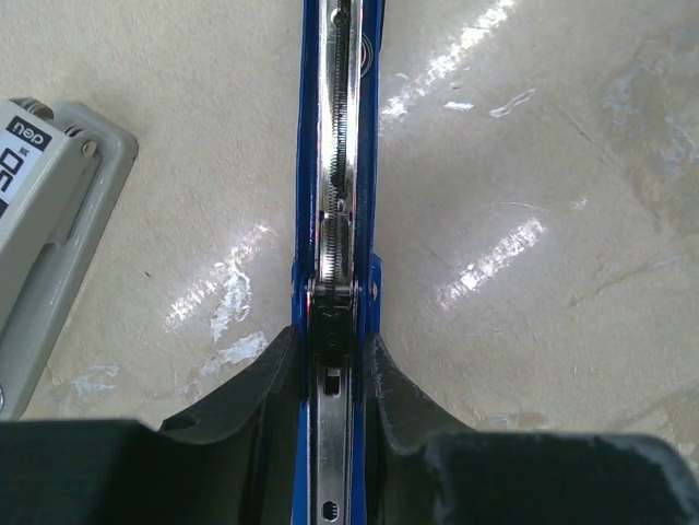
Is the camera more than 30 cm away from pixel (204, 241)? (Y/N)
N
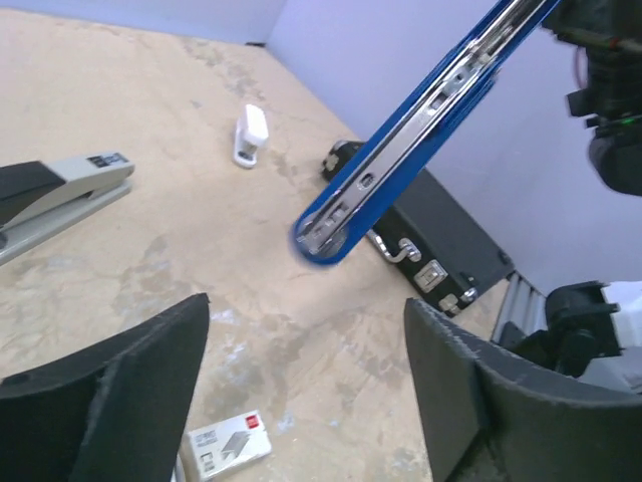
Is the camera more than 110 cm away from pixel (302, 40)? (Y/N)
N
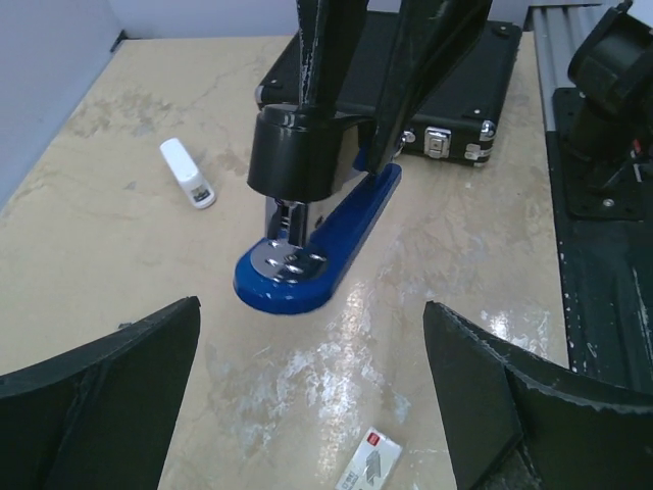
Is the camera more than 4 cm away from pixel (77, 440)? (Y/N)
Y
